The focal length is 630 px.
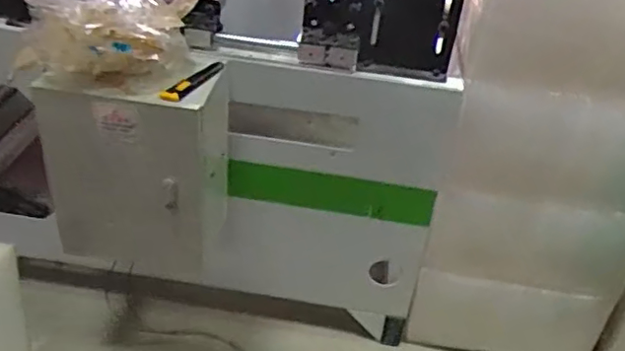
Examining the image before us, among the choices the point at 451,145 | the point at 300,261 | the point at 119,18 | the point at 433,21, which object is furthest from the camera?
the point at 300,261

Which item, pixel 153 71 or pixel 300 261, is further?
pixel 300 261

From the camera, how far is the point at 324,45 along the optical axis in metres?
1.18

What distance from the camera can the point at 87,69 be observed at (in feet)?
3.36

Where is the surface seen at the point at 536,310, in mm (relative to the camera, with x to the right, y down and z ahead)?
(527, 316, 1476)

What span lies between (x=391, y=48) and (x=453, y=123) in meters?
0.20

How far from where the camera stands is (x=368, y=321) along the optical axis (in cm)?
154.5

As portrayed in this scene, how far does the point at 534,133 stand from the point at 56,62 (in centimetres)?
89.2

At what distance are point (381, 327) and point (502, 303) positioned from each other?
293 mm

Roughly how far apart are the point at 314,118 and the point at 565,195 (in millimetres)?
551

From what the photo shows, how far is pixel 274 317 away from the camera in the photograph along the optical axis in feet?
5.33

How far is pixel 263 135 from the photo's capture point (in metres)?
1.30

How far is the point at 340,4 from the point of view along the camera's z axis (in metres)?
1.17

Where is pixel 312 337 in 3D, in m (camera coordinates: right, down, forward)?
(-0.001, 0.399, 1.545)

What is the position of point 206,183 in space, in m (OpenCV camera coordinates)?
(-0.199, 0.016, 1.177)

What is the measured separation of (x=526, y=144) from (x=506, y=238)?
242mm

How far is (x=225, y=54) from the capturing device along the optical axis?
119.8cm

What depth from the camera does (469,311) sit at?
1516mm

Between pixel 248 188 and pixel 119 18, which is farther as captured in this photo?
pixel 248 188

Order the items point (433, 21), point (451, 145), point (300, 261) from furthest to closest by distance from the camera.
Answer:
point (300, 261)
point (451, 145)
point (433, 21)

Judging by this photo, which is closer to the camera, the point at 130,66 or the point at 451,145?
the point at 130,66

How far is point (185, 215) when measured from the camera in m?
1.18

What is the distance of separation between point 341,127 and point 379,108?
0.09 metres
